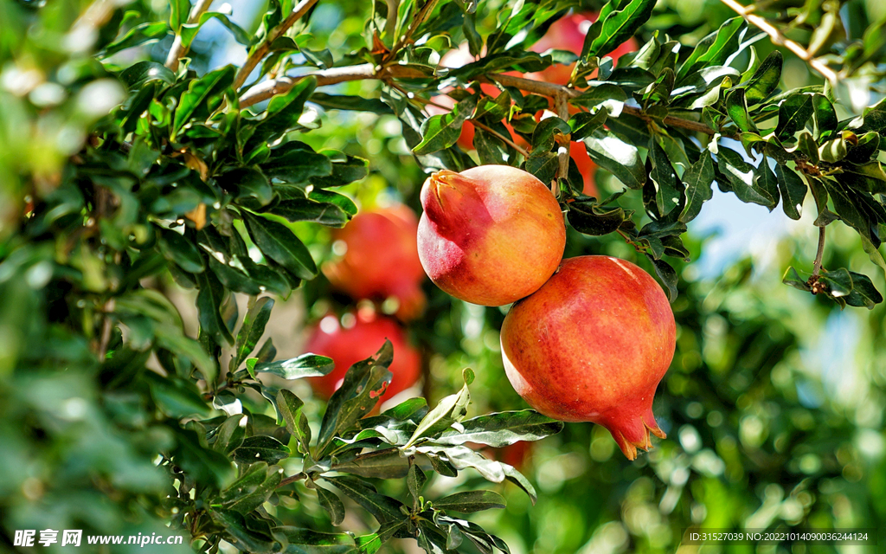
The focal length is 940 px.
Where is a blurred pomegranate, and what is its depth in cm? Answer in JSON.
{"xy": [362, 350], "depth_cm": 71.7}
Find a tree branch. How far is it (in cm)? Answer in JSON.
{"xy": [407, 71], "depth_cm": 48.9}
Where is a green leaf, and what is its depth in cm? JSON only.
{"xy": [502, 429], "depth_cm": 43.9}
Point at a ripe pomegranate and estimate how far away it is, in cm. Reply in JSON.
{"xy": [593, 346], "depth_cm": 42.0}
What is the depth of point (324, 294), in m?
0.805
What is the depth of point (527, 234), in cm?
42.4
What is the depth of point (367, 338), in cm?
73.2
